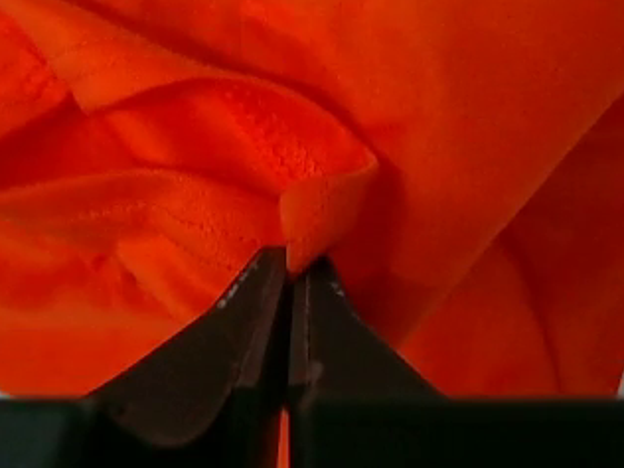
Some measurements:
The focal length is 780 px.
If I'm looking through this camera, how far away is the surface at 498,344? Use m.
0.225 meters.
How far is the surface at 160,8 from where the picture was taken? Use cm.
22.8 centimeters.
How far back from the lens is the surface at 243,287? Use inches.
4.8 inches.
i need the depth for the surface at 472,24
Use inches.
6.8 inches.
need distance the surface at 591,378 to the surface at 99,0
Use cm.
18.8 centimeters.
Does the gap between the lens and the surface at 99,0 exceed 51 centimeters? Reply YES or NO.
NO.
